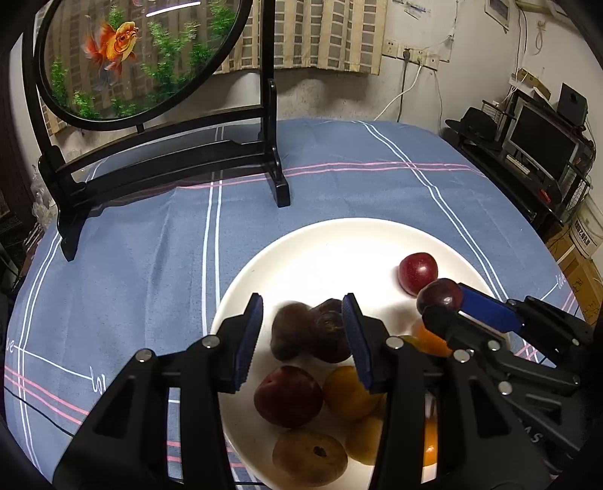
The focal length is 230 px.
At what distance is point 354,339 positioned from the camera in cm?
9.1

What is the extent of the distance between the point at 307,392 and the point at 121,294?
205 mm

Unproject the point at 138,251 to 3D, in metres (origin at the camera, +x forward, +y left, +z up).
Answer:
(0.219, 0.187, -0.015)

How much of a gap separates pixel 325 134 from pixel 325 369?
1.295 feet

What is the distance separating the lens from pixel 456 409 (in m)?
0.043

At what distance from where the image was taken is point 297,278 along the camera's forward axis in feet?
0.652

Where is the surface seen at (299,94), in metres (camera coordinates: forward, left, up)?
(0.808, 0.009, 0.586)

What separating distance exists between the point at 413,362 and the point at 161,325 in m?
0.198

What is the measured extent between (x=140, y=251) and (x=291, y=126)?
0.369 metres

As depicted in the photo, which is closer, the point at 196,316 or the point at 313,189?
the point at 196,316

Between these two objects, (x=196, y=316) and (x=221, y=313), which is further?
(x=196, y=316)

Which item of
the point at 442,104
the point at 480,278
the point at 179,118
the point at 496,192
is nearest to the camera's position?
the point at 480,278

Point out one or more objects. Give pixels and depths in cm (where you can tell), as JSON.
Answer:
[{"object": "white plate", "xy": [320, 245], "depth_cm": 21.3}, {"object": "monitor", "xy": [539, 143]}, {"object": "brighter red plum", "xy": [417, 271], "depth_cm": 18.2}, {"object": "black stand", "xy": [158, 166], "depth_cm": 26.6}]

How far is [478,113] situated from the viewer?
0.748 m

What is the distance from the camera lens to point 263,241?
0.819 feet

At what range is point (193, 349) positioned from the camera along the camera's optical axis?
0.071 metres

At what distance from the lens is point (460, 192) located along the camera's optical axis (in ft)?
1.021

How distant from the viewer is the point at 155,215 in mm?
263
